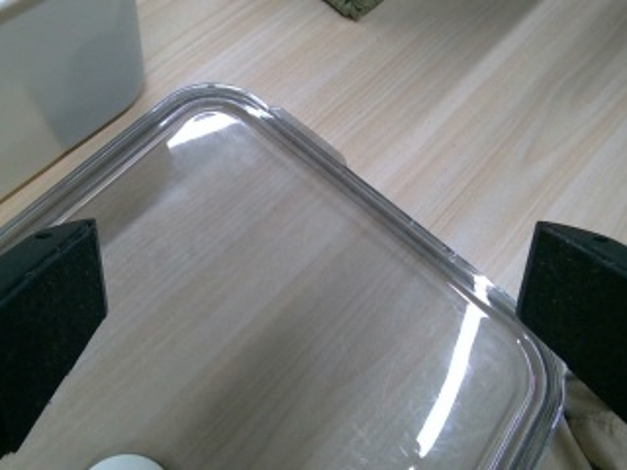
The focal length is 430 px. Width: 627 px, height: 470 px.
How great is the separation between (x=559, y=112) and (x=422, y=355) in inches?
6.07

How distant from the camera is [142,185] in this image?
0.568 feet

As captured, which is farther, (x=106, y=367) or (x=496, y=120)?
(x=496, y=120)

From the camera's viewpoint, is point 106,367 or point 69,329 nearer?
point 69,329

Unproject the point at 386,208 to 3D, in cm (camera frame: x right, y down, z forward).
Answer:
(3.2, -1.2, 19.1)

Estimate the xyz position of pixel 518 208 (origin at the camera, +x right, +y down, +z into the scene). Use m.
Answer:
(0.095, -0.012, 0.206)

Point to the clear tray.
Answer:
[308,226]

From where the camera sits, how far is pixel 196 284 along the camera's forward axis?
6.44 inches

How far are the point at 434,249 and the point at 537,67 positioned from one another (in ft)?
0.434

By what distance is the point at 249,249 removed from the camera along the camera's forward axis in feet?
0.568

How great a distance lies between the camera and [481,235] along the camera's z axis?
196 millimetres

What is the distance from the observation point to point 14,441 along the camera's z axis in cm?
5.8

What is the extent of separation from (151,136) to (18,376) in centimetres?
14.1

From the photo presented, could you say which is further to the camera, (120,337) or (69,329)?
(120,337)

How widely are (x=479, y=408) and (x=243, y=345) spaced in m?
0.094

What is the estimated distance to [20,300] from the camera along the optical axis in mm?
60

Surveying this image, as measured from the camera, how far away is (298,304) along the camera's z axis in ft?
0.555

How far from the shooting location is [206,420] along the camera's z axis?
0.148 m
